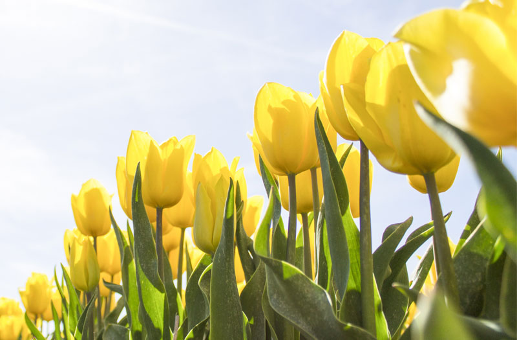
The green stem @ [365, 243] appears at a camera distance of 18.9 inches.
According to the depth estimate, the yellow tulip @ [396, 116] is 17.4 inches from the camera.
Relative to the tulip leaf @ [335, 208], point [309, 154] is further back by 5.0 inches.
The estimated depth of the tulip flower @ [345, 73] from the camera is 20.2 inches.
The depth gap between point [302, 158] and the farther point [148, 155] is 4.7 inches.
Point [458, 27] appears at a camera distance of 14.3 inches.
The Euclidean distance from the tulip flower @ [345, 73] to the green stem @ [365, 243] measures 4.5 inches.
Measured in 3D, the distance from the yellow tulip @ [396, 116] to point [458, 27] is 3.5 inches.
